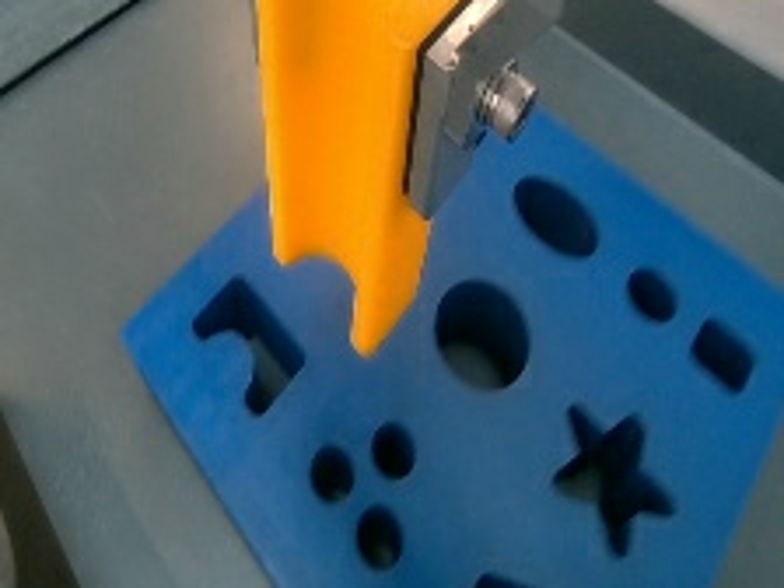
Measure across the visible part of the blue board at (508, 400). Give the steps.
Real span ≈ 23.7 cm
Edges: (264, 560), (730, 257)
Apparent span = √((730 − 264)² + (560 − 257)²) = 556 px
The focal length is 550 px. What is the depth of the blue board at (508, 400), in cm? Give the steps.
Distance = focal length × real span ÷ apparent span = 550 × 23.7 ÷ 556 = 23.4 cm
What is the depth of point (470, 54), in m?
0.10
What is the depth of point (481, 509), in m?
0.21
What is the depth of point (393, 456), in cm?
24.4
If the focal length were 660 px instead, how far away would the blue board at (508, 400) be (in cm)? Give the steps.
Distance = focal length × real span ÷ apparent span = 660 × 23.7 ÷ 556 = 28.1 cm
